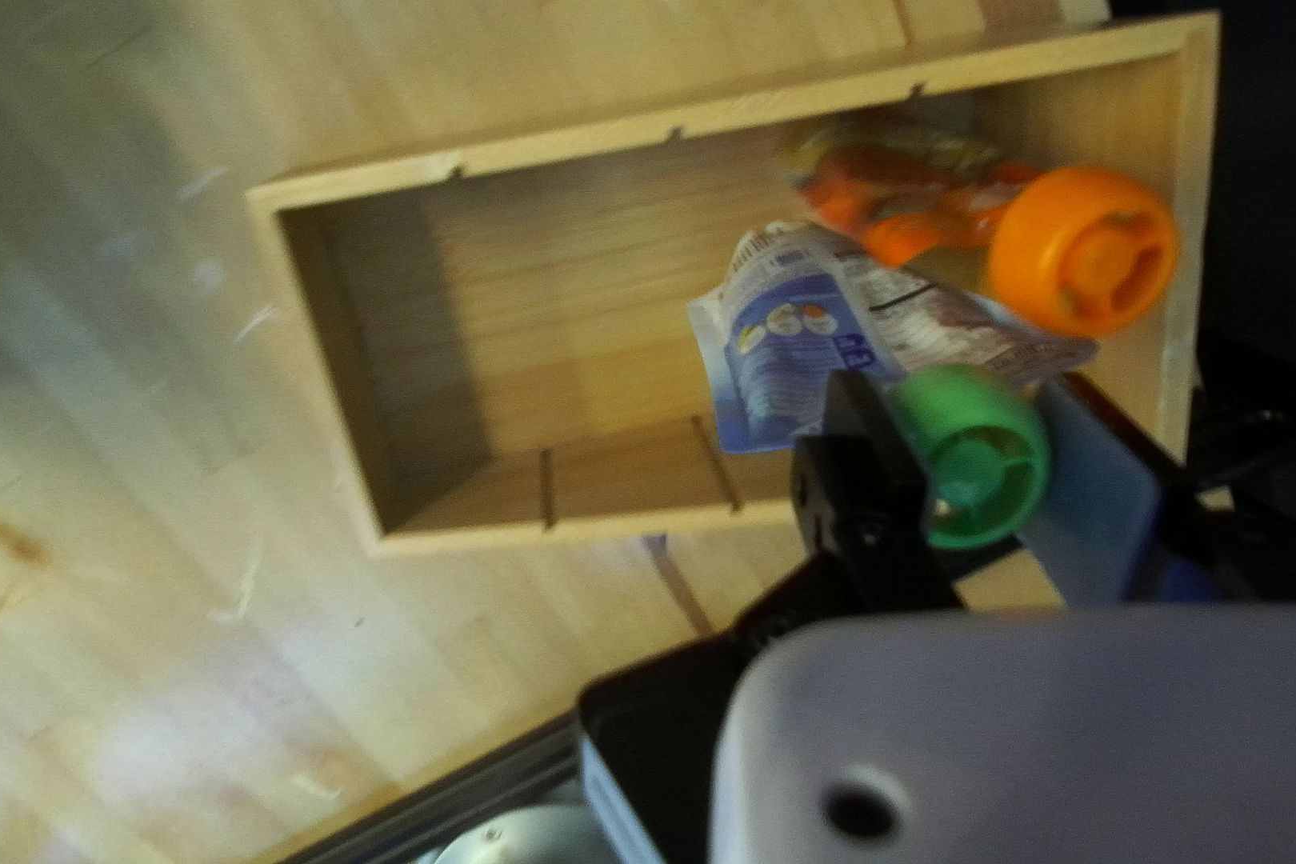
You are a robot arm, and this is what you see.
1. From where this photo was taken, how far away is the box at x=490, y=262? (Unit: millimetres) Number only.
305
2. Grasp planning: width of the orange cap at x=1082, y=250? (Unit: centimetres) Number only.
3.3
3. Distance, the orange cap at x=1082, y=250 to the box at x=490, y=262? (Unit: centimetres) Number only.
20.1
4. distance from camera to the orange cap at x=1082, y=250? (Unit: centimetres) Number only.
15.9
